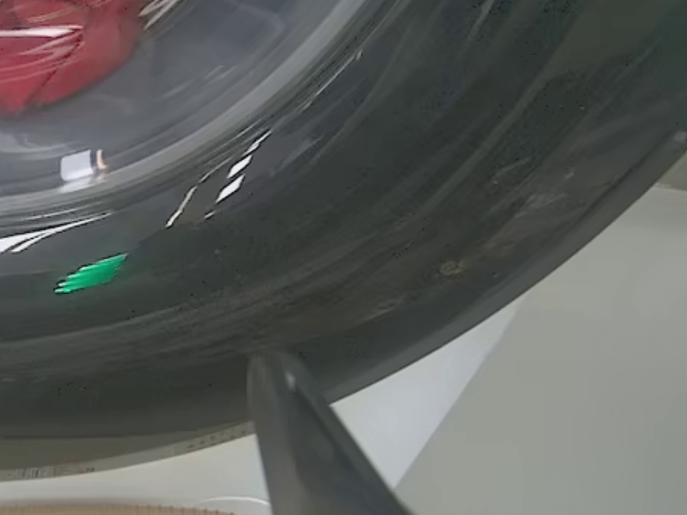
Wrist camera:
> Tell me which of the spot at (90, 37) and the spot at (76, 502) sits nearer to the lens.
the spot at (90, 37)
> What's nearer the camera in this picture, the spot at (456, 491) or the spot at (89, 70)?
the spot at (89, 70)
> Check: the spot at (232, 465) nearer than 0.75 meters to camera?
yes
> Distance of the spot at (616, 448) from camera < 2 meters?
yes
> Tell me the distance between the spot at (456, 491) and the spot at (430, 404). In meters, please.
around 0.284 meters
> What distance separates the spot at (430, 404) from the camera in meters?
around 0.422 meters
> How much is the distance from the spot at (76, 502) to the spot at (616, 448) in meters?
around 0.602 meters
